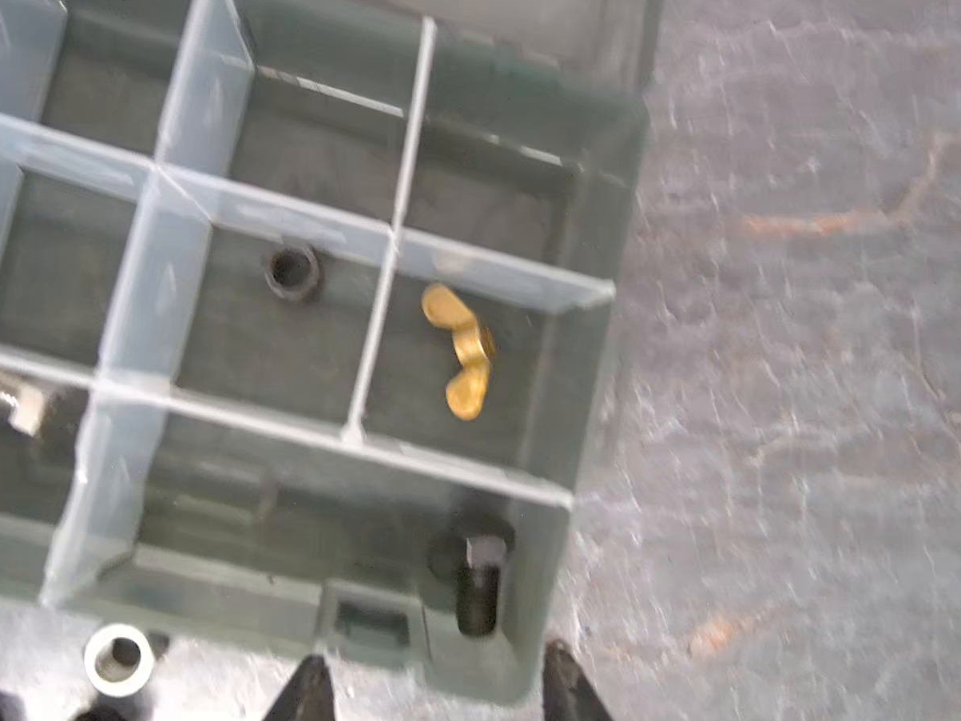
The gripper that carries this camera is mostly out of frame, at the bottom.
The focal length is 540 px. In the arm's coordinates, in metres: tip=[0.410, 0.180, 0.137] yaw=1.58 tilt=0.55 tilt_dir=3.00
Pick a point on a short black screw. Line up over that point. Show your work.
Short black screw: pixel (480, 583)
Spot straight below the gripper: (406, 548)
Offset right in the image: about 0.026 m
Offset up in the image: about -0.008 m
Image right, in the arm's axes = (cos(yaw), sin(yaw)) = (cos(1.58), sin(1.58)) = (-0.009, 1.000)
Image up, in the arm's axes = (-sin(yaw), cos(yaw)) = (-1.000, -0.009)
Move = offset right * image right + offset up * image up = 0.026 * (-0.009, 1.000) + (-0.008) * (-1.000, -0.009) = (0.008, 0.026) m
Goal = tip + move = (0.410, 0.180) + (0.008, 0.026) = (0.418, 0.206) m
Length of the move = sqrt(0.008^2 + 0.026^2) = 0.027 m
Lined up before the move (within 0.02 m)? 0.027 >= 0.02, so no
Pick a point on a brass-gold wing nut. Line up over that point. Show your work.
Brass-gold wing nut: pixel (474, 347)
Spot straight below the gripper: (406, 548)
Offset right in the image: about 0.024 m
Offset up in the image: about 0.073 m
Image right, in the arm's axes = (cos(yaw), sin(yaw)) = (cos(1.58), sin(1.58)) = (-0.009, 1.000)
Image up, in the arm's axes = (-sin(yaw), cos(yaw)) = (-1.000, -0.009)
Move = offset right * image right + offset up * image up = 0.024 * (-0.009, 1.000) + 0.073 * (-1.000, -0.009) = (-0.073, 0.023) m
Goal = tip + move = (0.410, 0.180) + (-0.073, 0.023) = (0.337, 0.203) m
Length of the move = sqrt((-0.073)^2 + 0.023^2) = 0.077 m
Lined up before the move (within 0.02 m)? 0.077 >= 0.02, so no
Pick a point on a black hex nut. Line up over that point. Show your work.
Black hex nut: pixel (291, 272)
Spot straight below the gripper: (406, 548)
Offset right in the image: about -0.046 m
Offset up in the image: about 0.100 m
Image right, in the arm's axes = (cos(yaw), sin(yaw)) = (cos(1.58), sin(1.58)) = (-0.009, 1.000)
Image up, in the arm's axes = (-sin(yaw), cos(yaw)) = (-1.000, -0.009)
Move = offset right * image right + offset up * image up = -0.046 * (-0.009, 1.000) + 0.100 * (-1.000, -0.009) = (-0.100, -0.047) m
Goal = tip + move = (0.410, 0.180) + (-0.100, -0.047) = (0.310, 0.133) m
Length of the move = sqrt((-0.100)^2 + (-0.047)^2) = 0.110 m
Lined up before the move (within 0.02 m)? 0.110 >= 0.02, so no
